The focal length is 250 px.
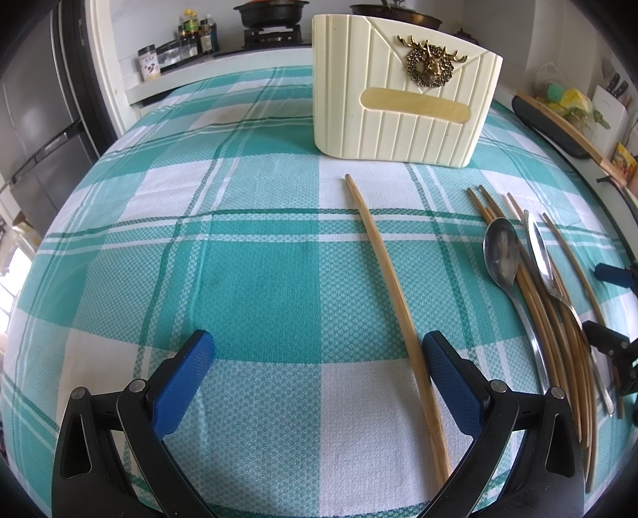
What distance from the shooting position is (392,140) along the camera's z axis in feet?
0.589

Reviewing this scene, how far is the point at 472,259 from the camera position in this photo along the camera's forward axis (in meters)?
0.138

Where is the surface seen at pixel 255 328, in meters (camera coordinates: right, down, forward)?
(-0.030, 0.031, 0.115)

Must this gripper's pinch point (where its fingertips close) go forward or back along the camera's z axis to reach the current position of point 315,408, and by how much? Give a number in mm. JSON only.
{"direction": "back", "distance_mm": 37}

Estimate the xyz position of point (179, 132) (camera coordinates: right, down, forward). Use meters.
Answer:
(-0.185, -0.178, 0.259)

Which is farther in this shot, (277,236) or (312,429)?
(277,236)

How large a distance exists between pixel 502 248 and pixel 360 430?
13.3 centimetres

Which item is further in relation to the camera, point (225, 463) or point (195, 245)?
point (195, 245)

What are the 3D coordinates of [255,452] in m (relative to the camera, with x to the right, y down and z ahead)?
(-0.026, 0.081, 0.080)

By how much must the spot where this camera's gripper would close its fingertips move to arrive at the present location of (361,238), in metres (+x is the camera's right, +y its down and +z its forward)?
(0.027, -0.050, 0.017)

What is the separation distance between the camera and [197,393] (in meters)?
0.094

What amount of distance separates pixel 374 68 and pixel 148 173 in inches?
9.13

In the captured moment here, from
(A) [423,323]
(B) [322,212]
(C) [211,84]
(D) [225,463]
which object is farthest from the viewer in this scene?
(C) [211,84]

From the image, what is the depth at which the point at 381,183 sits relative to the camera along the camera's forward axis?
0.587ft

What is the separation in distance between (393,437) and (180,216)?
0.622 ft

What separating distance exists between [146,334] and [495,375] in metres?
0.189

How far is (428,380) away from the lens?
3.79 inches

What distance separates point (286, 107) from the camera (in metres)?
0.280

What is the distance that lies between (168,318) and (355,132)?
0.605 ft

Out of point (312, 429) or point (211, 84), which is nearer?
point (312, 429)

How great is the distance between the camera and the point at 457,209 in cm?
16.6

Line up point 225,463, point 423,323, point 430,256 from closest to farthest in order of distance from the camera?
point 225,463 < point 423,323 < point 430,256

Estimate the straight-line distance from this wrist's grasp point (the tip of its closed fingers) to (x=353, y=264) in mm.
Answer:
41

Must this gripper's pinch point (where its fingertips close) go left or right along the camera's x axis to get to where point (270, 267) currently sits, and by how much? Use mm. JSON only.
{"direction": "left", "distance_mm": 25}

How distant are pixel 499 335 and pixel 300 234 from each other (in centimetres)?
13.4

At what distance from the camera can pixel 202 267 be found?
0.134 m

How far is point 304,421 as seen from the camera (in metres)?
0.090
